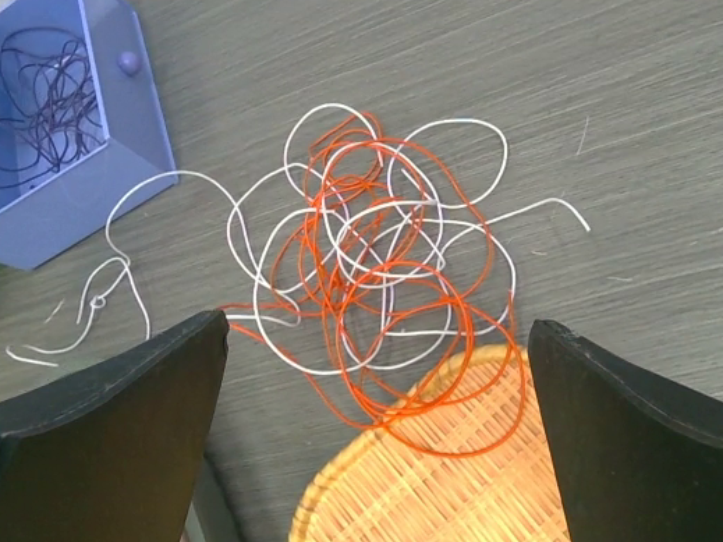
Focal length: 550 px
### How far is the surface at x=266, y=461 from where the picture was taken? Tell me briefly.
The depth is 34.9 centimetres.

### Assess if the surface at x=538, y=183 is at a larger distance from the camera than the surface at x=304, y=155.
nope

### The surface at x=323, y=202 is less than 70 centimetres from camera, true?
yep

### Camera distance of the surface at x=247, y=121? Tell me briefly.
Somewhere near 44.5 centimetres.

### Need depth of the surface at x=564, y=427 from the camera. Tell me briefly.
About 11.9 centimetres.

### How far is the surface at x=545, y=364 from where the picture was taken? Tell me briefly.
Estimated at 13.4 centimetres.

